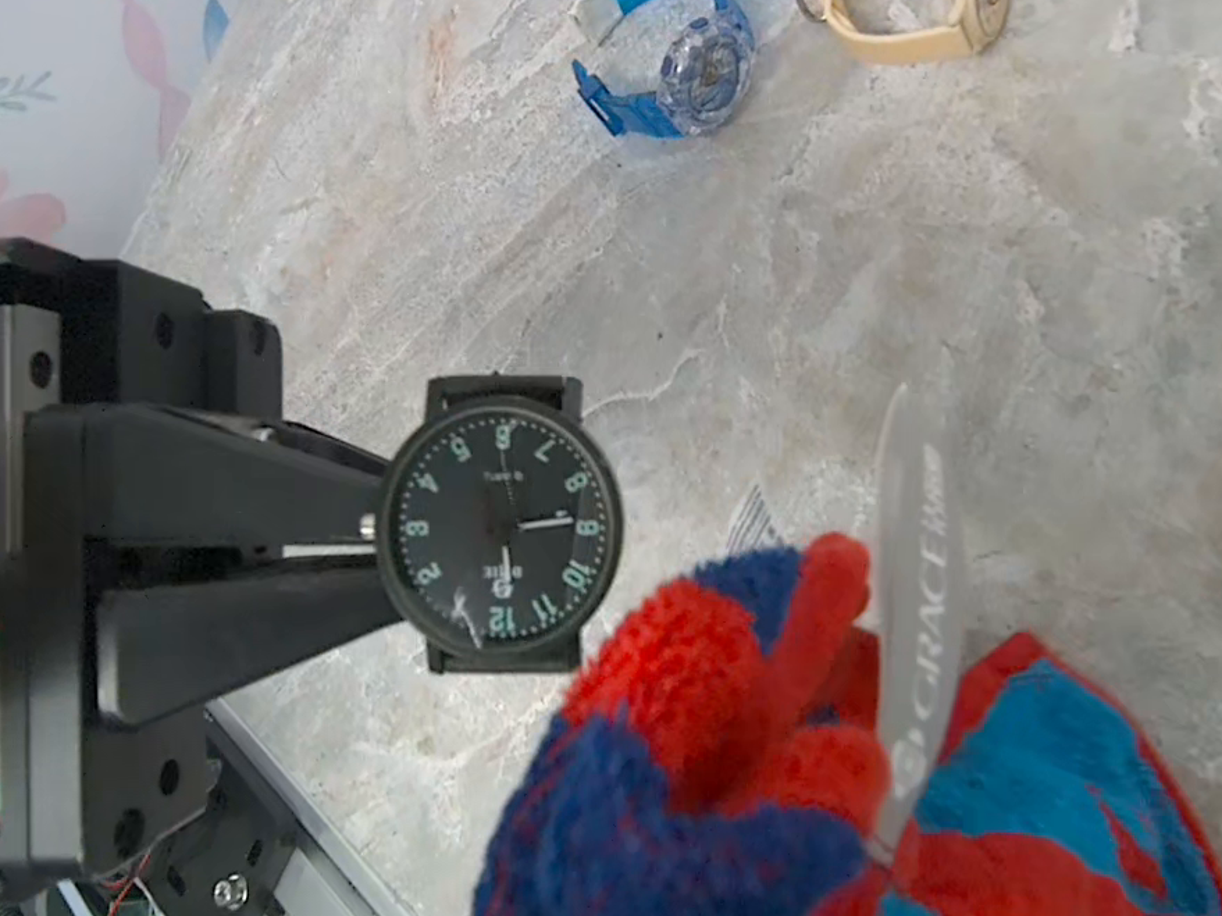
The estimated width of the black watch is 39 mm.
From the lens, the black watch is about 150 mm away.
